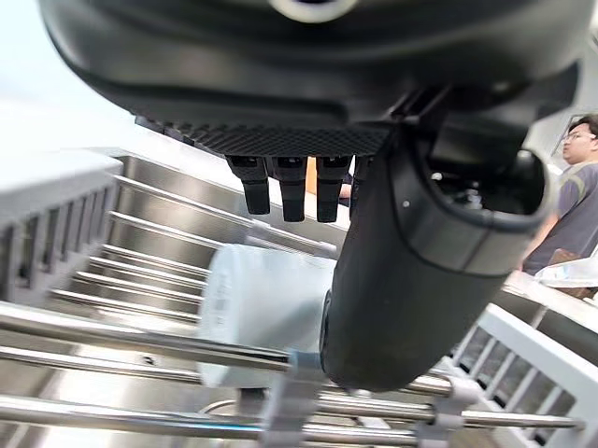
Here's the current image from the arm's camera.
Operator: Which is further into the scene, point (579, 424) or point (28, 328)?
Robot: Point (579, 424)
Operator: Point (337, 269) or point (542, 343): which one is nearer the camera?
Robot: Point (337, 269)
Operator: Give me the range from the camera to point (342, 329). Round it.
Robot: 7 cm
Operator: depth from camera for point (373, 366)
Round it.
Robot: 7 cm
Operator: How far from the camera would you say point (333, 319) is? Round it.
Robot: 8 cm
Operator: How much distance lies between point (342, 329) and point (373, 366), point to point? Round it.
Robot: 1 cm
